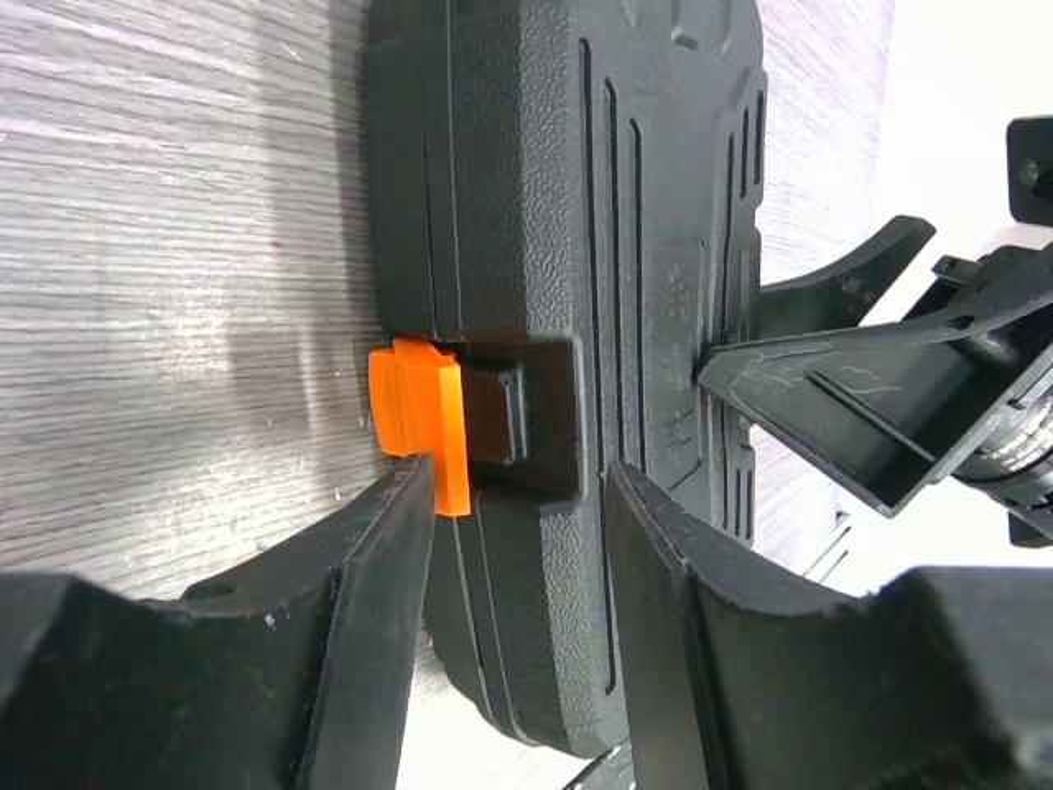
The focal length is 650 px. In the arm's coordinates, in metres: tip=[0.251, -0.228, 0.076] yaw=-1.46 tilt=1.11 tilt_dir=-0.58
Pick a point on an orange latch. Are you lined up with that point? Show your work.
Orange latch: at (415, 379)
Where the gripper would land, going straight down: (459, 459)
Error right in the image ≈ -0.008 m
Error up in the image ≈ 0.020 m
Image right, in the arm's axes = (cos(yaw), sin(yaw)) = (cos(-1.46), sin(-1.46)) = (0.111, -0.994)
Image up, in the arm's axes = (-sin(yaw), cos(yaw)) = (0.994, 0.111)
Move = error right × image right + error up × image up = -0.008 × (0.111, -0.994) + 0.020 × (0.994, 0.111) = (0.019, 0.010) m
Target = tip + move = (0.251, -0.228) + (0.019, 0.010) = (0.270, -0.218) m
Distance to move = √(0.019² + 0.010²) = 0.021 m
Lined up (within 0.02 m)? 0.021 ≥ 0.02, so no
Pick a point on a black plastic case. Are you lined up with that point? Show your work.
Black plastic case: at (565, 152)
Where the gripper would land, going straight down: (459, 459)
Error right in the image ≈ 0.009 m
Error up in the image ≈ 0.072 m
Image right, in the arm's axes = (cos(yaw), sin(yaw)) = (cos(-1.46), sin(-1.46)) = (0.111, -0.994)
Image up, in the arm's axes = (-sin(yaw), cos(yaw)) = (0.994, 0.111)
Move = error right × image right + error up × image up = 0.009 × (0.111, -0.994) + 0.072 × (0.994, 0.111) = (0.073, -0.001) m
Target = tip + move = (0.251, -0.228) + (0.073, -0.001) = (0.324, -0.229) m
Distance to move = √(0.073² + (-0.001)²) = 0.073 m
Lined up (within 0.02 m)? 0.073 ≥ 0.02, so no
